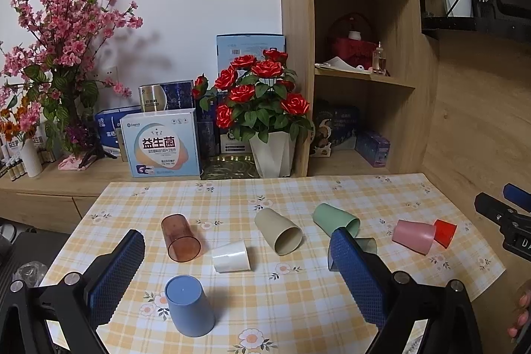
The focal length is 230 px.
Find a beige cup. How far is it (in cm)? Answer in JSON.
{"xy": [284, 243], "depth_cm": 48.3}
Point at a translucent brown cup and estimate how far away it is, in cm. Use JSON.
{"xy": [182, 243], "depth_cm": 42.9}
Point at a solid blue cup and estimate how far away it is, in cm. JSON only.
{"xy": [192, 316], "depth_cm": 27.1}
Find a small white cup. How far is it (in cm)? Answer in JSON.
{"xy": [230, 257], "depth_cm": 40.3}
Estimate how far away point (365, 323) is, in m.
0.283
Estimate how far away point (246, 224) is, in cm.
55.8
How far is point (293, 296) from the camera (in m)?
0.364
